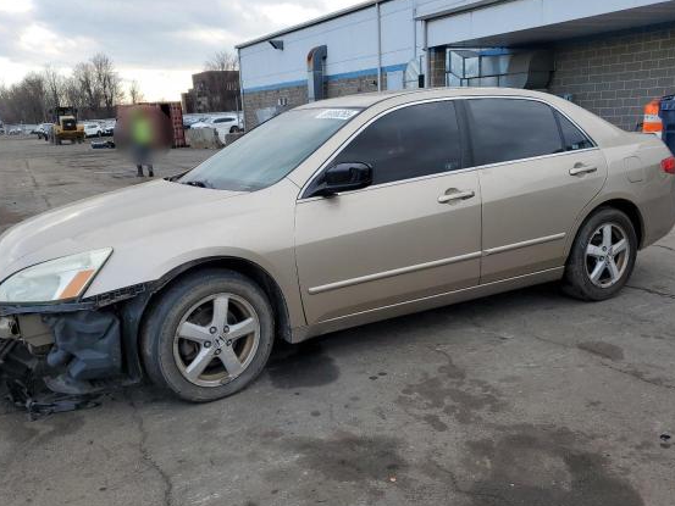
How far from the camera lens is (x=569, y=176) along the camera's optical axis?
4.46 metres

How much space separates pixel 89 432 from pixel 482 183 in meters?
2.79

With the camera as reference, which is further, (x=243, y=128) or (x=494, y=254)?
(x=243, y=128)

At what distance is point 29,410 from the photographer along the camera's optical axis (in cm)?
321

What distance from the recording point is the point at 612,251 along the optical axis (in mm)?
4763

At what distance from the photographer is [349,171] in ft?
11.8

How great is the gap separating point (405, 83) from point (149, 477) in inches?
734

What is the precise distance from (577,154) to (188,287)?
9.81 feet

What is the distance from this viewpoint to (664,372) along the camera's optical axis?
142 inches

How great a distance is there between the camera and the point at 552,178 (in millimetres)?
4384

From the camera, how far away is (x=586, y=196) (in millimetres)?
4519

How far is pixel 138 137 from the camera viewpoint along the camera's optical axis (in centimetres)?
919

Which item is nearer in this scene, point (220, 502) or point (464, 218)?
point (220, 502)

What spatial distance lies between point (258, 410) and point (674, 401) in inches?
86.0

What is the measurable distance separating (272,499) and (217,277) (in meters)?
1.24

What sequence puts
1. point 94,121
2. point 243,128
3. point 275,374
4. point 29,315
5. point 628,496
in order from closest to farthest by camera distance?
point 628,496 → point 29,315 → point 275,374 → point 243,128 → point 94,121

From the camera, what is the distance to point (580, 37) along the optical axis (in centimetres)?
1590

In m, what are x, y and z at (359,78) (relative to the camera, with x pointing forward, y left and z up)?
(24.23, -0.84, 6.76)

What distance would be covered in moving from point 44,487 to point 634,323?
381 cm

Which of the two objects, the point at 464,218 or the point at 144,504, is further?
the point at 464,218

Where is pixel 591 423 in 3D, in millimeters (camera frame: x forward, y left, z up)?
(3086, -1253, -844)

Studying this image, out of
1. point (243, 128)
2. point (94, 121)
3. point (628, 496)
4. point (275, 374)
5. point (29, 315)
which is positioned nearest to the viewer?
point (628, 496)

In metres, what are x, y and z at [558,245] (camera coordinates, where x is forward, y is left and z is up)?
(4.49, -1.58, 0.05)
